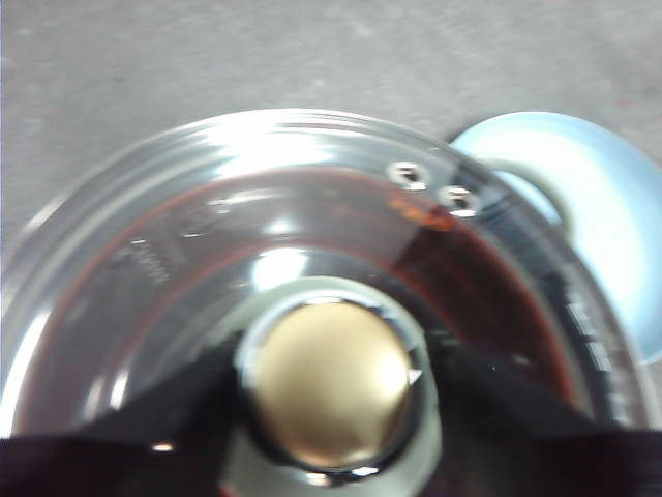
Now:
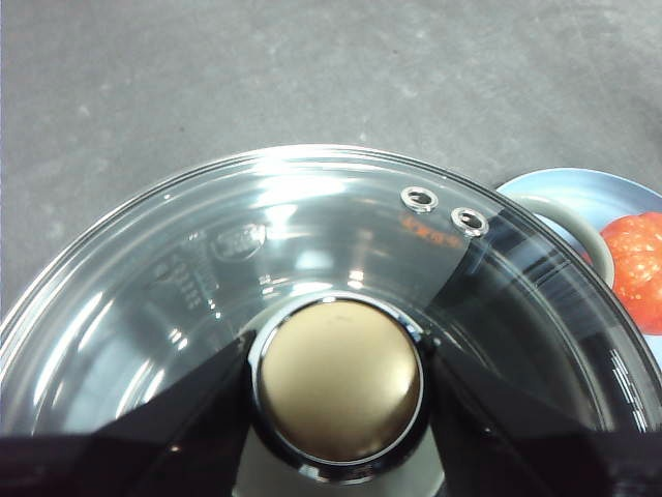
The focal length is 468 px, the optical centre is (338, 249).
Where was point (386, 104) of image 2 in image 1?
[341, 44]
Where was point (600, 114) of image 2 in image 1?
[557, 51]
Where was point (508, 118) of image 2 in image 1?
[467, 58]
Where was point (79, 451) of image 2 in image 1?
on the gripper
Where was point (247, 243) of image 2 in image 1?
[212, 216]
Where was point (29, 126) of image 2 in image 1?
out of view
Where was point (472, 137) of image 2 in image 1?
[432, 79]
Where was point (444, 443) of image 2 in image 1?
on the gripper
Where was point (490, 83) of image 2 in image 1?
[448, 19]
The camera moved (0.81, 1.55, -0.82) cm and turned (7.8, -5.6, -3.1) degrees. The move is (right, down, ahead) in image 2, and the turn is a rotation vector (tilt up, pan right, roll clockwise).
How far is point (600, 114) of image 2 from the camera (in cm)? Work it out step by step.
In image 1: (557, 51)
Lens distortion: small
Corrected for the turn = (557, 51) rotated by (-7.8, 5.6, 3.1) degrees = (613, 127)
Disparity in x = 613 − 600 = 13 px
Pixels from centre = 613 − 338 = 275 px
Depth = (focal length × move right − pixels from centre × move ahead) / disparity = (468 × 0.81 − 275 × (-0.82)) / 13 = (379.08 − (-225.5)) / 13 = 604.58 / 13 = 46.5 cm
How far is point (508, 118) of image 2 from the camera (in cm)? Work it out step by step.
In image 1: (467, 58)
Lens distortion: small
Corrected for the turn = (467, 58) rotated by (-7.8, 5.6, 3.1) degrees = (519, 132)
Disparity in y = 132 − 118 = 14 px
Pixels from centre = 132 − 249 = -117 px
Depth = (focal length × move down − pixels from centre × move ahead) / disparity = (468 × 1.55 − (-117) × (-0.82)) / 14 = (725.4 − 95.94) / 14 = 629.46 / 14 = 45.0 cm
